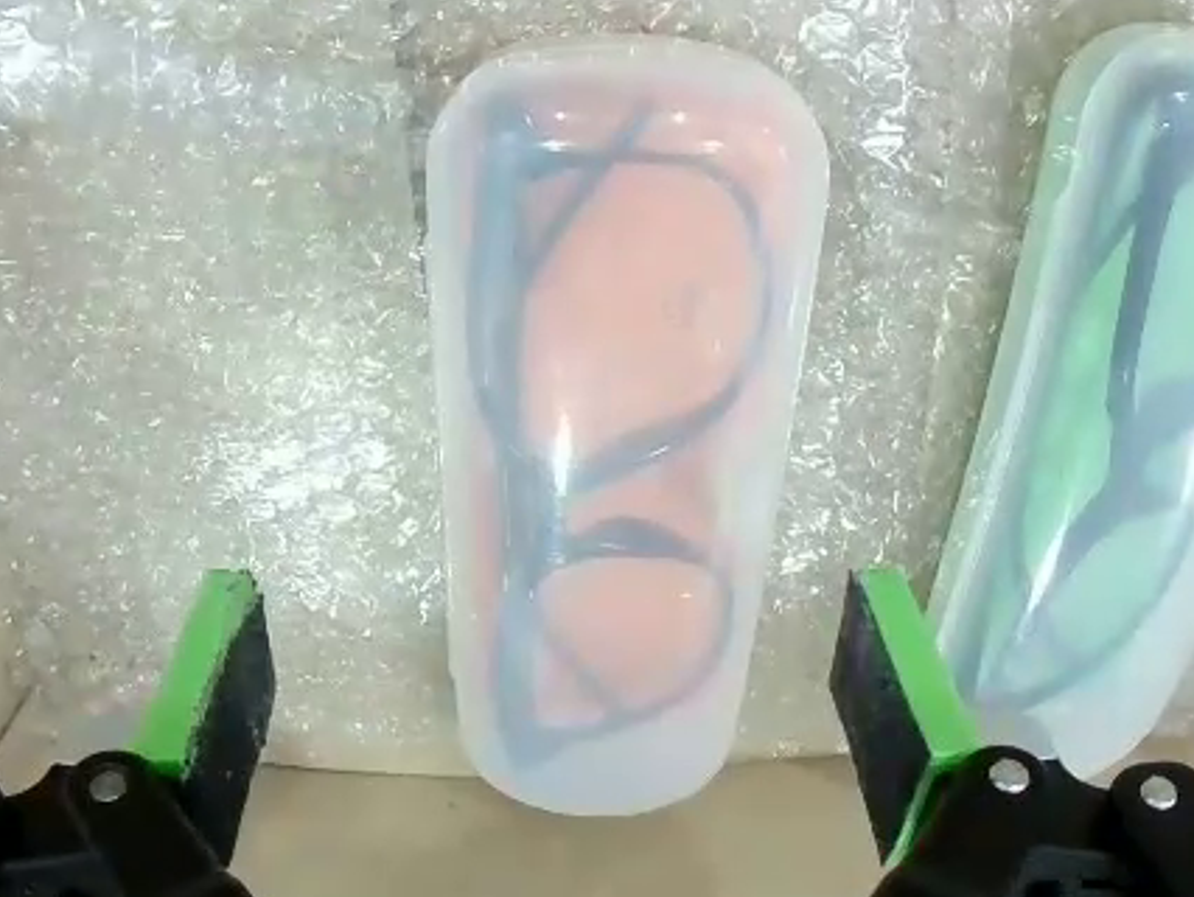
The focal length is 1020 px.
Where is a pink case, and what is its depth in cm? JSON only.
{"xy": [623, 475], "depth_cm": 18.4}
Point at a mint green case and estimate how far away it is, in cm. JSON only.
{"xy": [1139, 391], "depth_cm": 16.2}
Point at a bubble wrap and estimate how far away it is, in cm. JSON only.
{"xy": [144, 222], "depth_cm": 18.2}
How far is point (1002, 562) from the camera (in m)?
0.182
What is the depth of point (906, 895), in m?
0.077
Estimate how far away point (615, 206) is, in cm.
16.4
